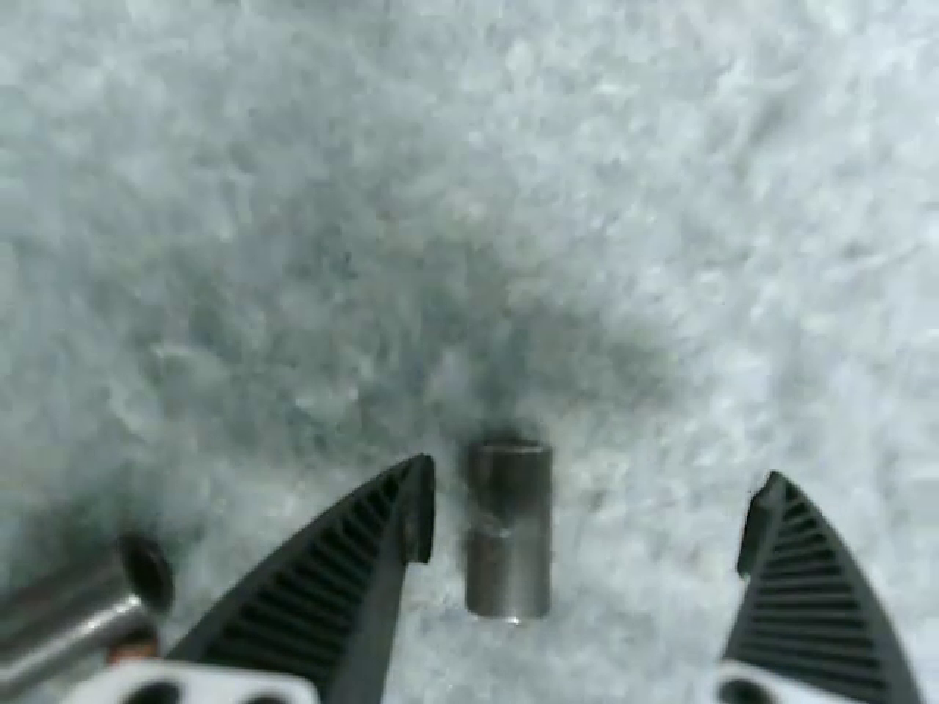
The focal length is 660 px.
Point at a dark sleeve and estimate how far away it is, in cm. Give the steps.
Position in the image: (508, 527)
Edge pixels: (469, 528), (551, 530)
Span in pixels = sqrt((551 - 469)^2 + (530 - 528)^2) = 82 px
Actual span: about 1.7 cm
Depth = focal length * actual span / span in pixels = 660 * 1.7 / 82 = 13.7 cm
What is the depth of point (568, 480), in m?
0.14
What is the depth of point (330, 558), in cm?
9.6
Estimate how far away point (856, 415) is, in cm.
15.1
